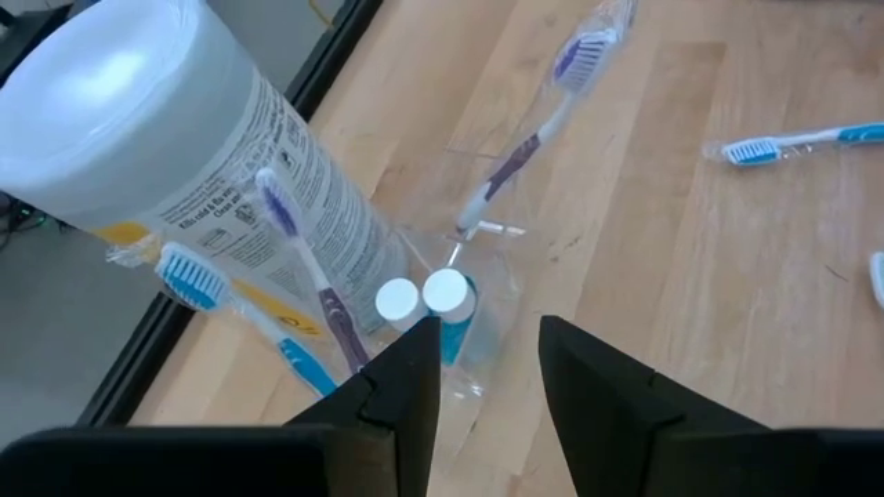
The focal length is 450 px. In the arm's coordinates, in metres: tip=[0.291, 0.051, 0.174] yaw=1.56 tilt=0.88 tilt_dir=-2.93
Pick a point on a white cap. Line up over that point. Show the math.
White cap: pixel (449, 296)
Going straight down, the gripper lands at: (543, 428)
Gap right in the picture ≈ -0.033 m
Gap up in the picture ≈ 0.049 m
Picture right, in the arm's axes = (cos(yaw), sin(yaw)) = (cos(1.56), sin(1.56)) = (0.011, 1.000)
Picture up, in the arm's axes = (-sin(yaw), cos(yaw)) = (-1.000, 0.011)
Move = gap right · picture right + gap up · picture up = -0.033 · (0.011, 1.000) + 0.049 · (-1.000, 0.011) = (-0.049, -0.032) m
New position = tip + move = (0.291, 0.051) + (-0.049, -0.032) = (0.242, 0.019) m
Length of the move = √((-0.049)² + (-0.032)²) = 0.059 m
Already lined up (within 0.02 m)? 0.059 ≥ 0.02, so no
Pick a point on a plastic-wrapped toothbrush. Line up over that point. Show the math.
Plastic-wrapped toothbrush: pixel (590, 47)
Going straight down, the gripper lands at: (543, 428)
Gap right in the picture ≈ 0.042 m
Gap up in the picture ≈ 0.112 m
Picture right, in the arm's axes = (cos(yaw), sin(yaw)) = (cos(1.56), sin(1.56)) = (0.011, 1.000)
Picture up, in the arm's axes = (-sin(yaw), cos(yaw)) = (-1.000, 0.011)
Move = gap right · picture right + gap up · picture up = 0.042 · (0.011, 1.000) + 0.112 · (-1.000, 0.011) = (-0.112, 0.043) m
New position = tip + move = (0.291, 0.051) + (-0.112, 0.043) = (0.179, 0.094) m
Length of the move = √((-0.112)² + 0.043²) = 0.120 m
Already lined up (within 0.02 m)? 0.120 ≥ 0.02, so no
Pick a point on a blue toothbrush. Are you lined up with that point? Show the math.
Blue toothbrush: pixel (753, 152)
Going straight down, the gripper lands at: (543, 428)
Gap right in the picture ≈ 0.153 m
Gap up in the picture ≈ 0.161 m
Picture right, in the arm's axes = (cos(yaw), sin(yaw)) = (cos(1.56), sin(1.56)) = (0.011, 1.000)
Picture up, in the arm's axes = (-sin(yaw), cos(yaw)) = (-1.000, 0.011)
Move = gap right · picture right + gap up · picture up = 0.153 · (0.011, 1.000) + 0.161 · (-1.000, 0.011) = (-0.159, 0.155) m
New position = tip + move = (0.291, 0.051) + (-0.159, 0.155) = (0.132, 0.206) m
Length of the move = √((-0.159)² + 0.155²) = 0.222 m
Lined up (within 0.02 m)? 0.222 ≥ 0.02, so no
